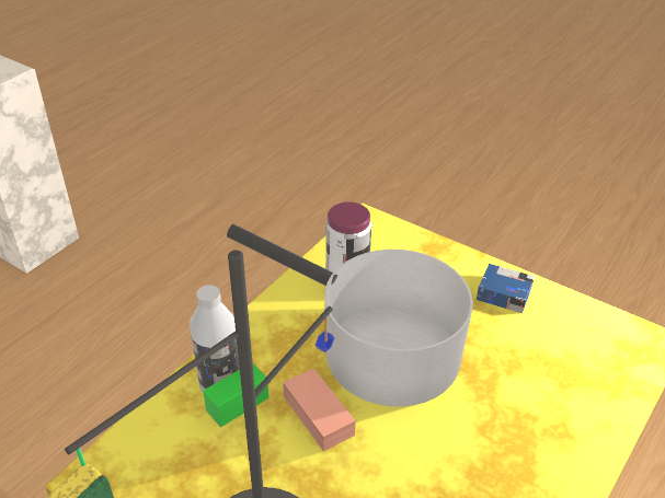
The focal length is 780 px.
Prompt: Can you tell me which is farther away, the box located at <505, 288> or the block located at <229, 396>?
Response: The box

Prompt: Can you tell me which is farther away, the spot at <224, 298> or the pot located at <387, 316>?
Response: The spot at <224, 298>

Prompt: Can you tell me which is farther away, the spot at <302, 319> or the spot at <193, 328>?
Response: The spot at <302, 319>

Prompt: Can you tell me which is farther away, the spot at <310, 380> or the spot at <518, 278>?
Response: The spot at <518, 278>

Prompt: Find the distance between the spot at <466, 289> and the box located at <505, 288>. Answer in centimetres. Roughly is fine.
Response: 15 cm

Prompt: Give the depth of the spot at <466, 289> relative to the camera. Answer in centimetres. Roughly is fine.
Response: 109 cm

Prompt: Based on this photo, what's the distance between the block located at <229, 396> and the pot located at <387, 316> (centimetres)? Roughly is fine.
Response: 29 cm

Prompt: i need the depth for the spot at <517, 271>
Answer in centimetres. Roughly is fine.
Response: 124 cm

